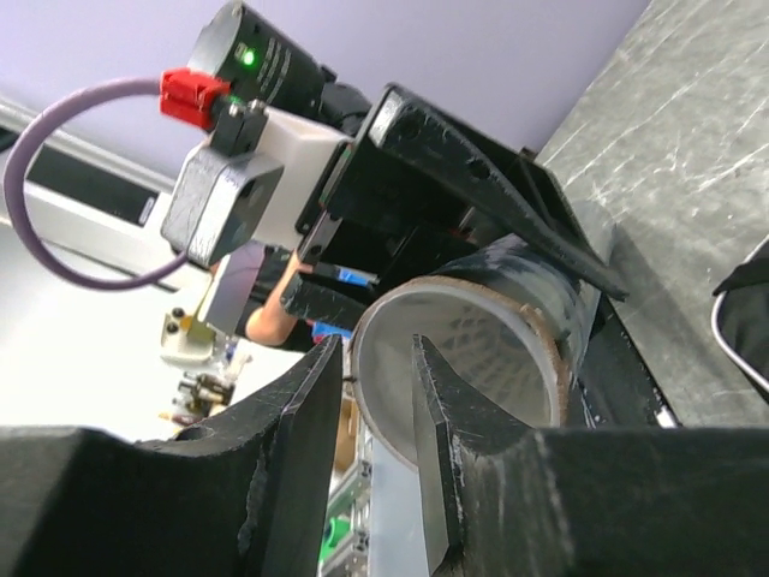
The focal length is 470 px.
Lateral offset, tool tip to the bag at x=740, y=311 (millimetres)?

222 millimetres to the right.

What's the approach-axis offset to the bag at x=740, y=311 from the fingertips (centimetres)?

Approximately 9.6 centimetres.

